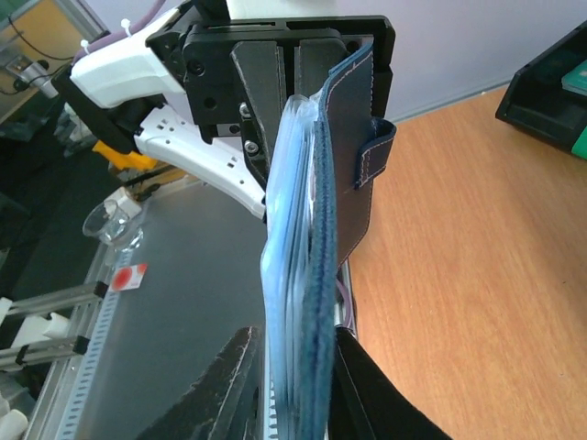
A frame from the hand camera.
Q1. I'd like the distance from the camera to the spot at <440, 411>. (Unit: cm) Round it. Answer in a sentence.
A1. That's 38 centimeters.

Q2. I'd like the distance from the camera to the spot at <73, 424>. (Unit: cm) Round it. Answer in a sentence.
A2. That's 57 centimeters.

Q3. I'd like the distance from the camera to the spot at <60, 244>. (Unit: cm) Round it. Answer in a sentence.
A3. That's 267 centimeters.

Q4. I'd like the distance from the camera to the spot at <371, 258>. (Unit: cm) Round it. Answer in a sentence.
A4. That's 53 centimeters.

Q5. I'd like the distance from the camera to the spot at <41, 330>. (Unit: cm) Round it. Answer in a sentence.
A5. That's 73 centimeters.

